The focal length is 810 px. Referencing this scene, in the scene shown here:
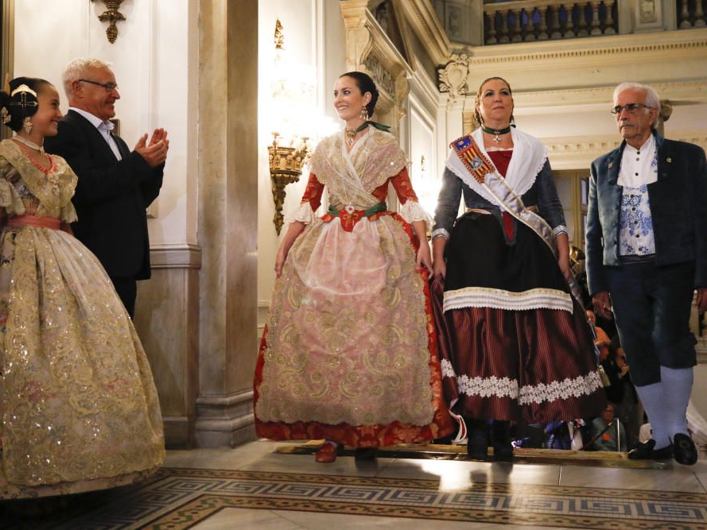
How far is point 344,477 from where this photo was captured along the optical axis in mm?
2963

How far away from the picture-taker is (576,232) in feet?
43.7

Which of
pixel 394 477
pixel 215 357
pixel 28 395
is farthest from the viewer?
pixel 215 357

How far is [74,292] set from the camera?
2484 mm

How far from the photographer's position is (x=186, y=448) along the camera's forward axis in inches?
143

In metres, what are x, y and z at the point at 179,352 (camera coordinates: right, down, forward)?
(-0.79, 0.40, 3.67)

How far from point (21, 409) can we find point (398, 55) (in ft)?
20.8

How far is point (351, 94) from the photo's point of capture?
3369mm

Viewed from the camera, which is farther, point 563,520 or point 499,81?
point 499,81

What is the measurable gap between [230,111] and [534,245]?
1.58m

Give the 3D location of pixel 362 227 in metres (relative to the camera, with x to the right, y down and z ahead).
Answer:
(0.04, -0.15, 3.31)

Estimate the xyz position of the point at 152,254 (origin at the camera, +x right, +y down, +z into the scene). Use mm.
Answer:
(-930, -48, 3716)

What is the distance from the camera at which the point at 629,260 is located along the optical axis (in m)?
3.28

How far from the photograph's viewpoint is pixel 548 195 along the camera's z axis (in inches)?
132

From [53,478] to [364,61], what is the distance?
17.0 ft

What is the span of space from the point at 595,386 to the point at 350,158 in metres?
1.34

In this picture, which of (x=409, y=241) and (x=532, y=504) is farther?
(x=409, y=241)

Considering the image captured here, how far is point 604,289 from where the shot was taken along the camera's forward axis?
341cm

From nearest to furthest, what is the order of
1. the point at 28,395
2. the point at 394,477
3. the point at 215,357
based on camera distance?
the point at 28,395, the point at 394,477, the point at 215,357

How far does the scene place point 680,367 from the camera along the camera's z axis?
320 centimetres

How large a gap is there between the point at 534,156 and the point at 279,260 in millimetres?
1139

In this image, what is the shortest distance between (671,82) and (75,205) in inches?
388
